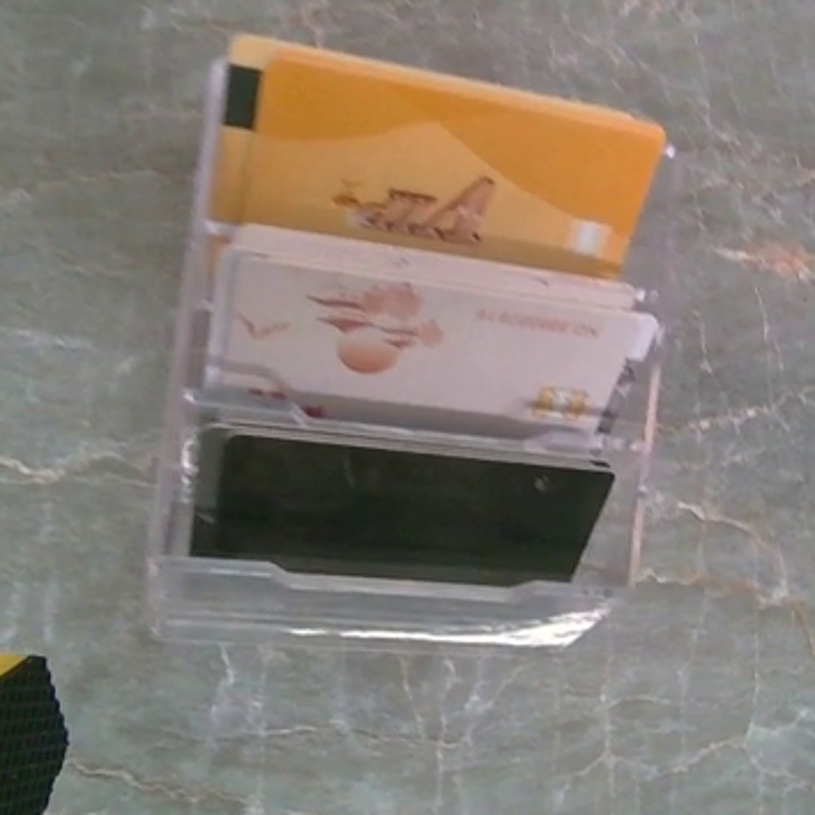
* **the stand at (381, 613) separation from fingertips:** 14 centimetres
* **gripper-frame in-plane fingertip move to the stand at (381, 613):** 3 centimetres left; 8 centimetres down
